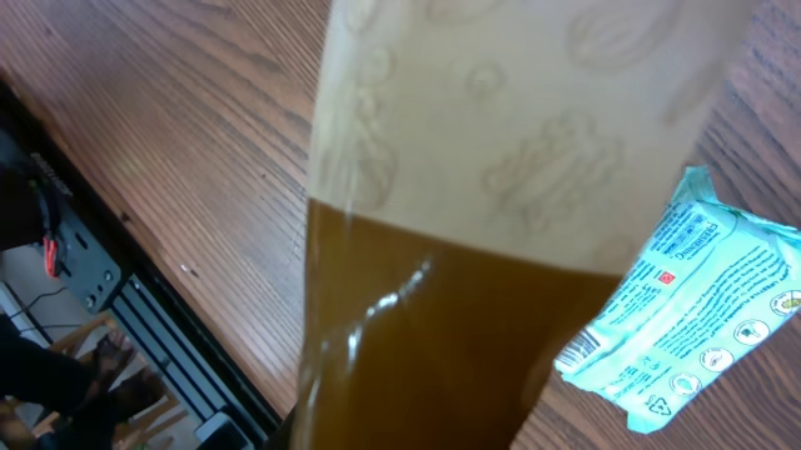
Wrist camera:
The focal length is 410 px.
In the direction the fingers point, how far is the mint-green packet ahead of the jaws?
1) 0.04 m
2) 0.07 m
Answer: 2) 0.07 m
